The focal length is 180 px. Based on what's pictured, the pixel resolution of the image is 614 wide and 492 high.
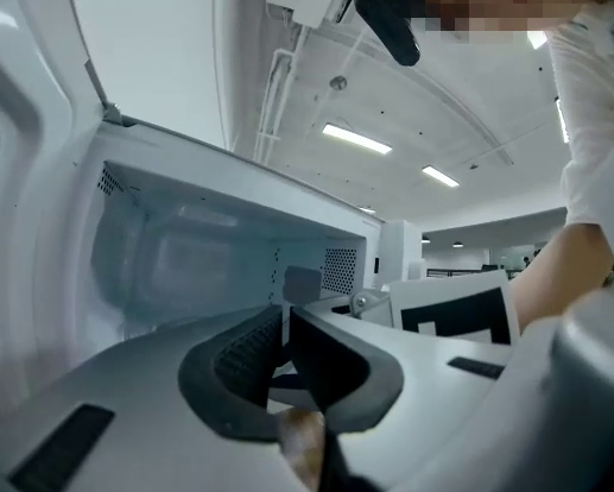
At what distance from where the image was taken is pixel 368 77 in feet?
6.61

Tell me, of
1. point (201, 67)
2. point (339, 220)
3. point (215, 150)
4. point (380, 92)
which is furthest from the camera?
point (380, 92)

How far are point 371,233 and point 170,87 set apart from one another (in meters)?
0.99

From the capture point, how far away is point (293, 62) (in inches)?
51.08

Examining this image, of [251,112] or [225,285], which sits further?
[251,112]

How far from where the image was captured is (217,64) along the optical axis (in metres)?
0.80

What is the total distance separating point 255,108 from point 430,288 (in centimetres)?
352.1

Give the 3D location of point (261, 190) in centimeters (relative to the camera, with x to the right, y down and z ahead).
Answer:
(-3.6, -4.4, 13.6)

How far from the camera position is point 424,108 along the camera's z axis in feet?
7.78

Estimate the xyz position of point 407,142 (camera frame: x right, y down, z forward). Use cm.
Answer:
(232.6, -225.1, 338.4)

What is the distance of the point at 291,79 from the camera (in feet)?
4.84

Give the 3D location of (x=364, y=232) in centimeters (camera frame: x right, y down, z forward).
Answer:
(7.5, -1.7, 23.2)

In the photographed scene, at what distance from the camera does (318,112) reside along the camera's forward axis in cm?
283.7

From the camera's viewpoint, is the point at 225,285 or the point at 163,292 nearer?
the point at 163,292

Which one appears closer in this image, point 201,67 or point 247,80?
point 201,67

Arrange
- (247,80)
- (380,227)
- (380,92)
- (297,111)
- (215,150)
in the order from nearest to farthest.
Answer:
1. (215,150)
2. (380,227)
3. (247,80)
4. (380,92)
5. (297,111)

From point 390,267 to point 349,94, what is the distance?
3.44 metres

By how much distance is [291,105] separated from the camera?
2779 millimetres

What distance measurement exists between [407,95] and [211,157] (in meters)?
3.63

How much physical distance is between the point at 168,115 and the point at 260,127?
2114 mm

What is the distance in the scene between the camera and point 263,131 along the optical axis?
2385 millimetres

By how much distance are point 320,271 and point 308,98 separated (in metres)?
3.52

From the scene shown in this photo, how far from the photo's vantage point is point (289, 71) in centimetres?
138.6
